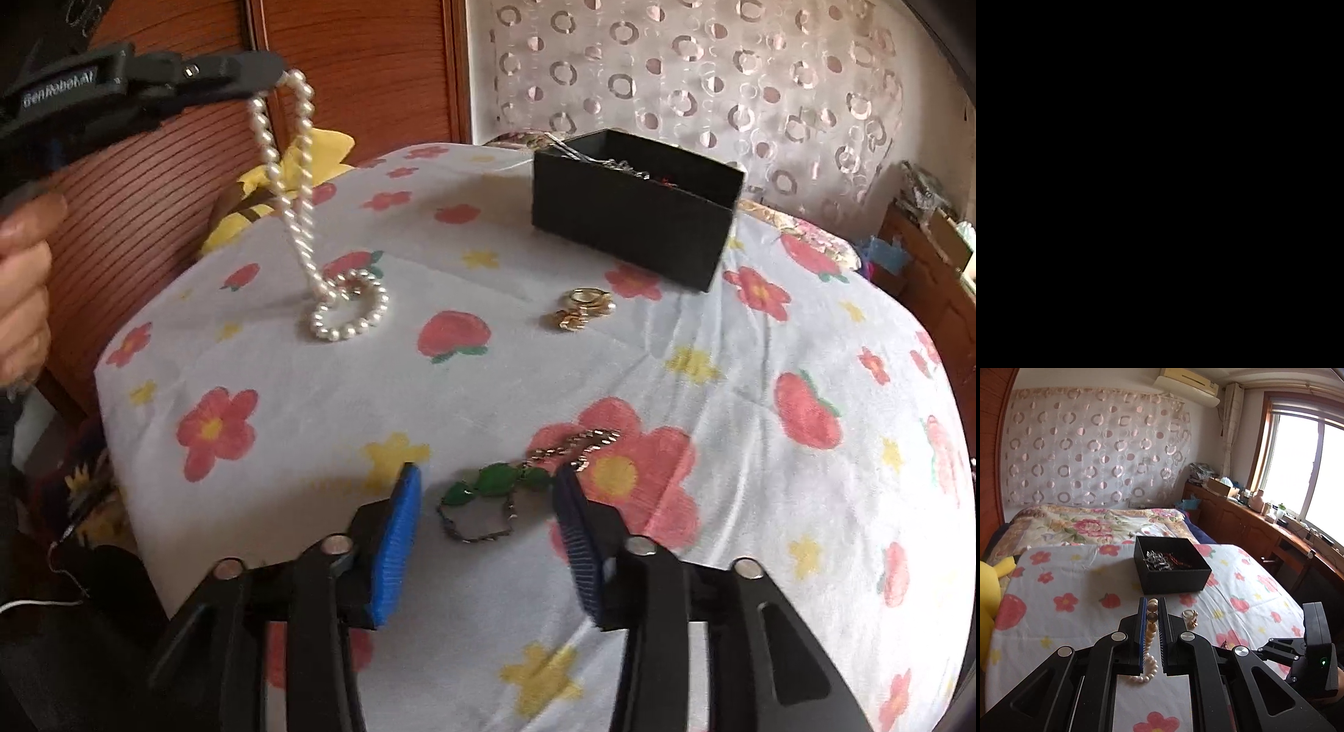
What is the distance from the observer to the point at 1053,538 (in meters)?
0.85

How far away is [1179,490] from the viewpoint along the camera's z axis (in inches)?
92.45

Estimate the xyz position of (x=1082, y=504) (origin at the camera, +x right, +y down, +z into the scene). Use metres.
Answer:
(-0.958, -0.569, 1.924)

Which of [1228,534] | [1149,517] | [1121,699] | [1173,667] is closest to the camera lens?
[1173,667]

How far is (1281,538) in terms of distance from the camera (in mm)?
1201

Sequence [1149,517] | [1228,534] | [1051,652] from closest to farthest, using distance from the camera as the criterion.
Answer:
[1051,652], [1149,517], [1228,534]

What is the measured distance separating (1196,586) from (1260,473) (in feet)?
6.99

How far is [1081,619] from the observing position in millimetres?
233

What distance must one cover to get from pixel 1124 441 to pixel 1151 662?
212.4 cm

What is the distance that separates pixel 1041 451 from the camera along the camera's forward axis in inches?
53.13

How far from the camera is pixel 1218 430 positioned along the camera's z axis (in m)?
2.05

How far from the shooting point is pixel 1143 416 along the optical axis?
63.44 inches

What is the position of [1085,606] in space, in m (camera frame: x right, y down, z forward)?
(-0.126, 0.093, 0.257)

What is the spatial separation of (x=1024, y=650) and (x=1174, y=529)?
121.1 cm

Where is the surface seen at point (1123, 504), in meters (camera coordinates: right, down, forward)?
(-0.491, -0.592, 2.163)

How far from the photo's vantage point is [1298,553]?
3.761ft

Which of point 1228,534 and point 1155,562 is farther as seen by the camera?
point 1228,534

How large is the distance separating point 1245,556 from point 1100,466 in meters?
1.86

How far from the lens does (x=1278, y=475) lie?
1603mm

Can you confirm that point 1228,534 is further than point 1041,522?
Yes

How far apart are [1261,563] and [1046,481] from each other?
7.361 feet

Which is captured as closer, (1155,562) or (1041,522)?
(1155,562)

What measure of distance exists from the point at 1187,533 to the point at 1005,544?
120.1 cm
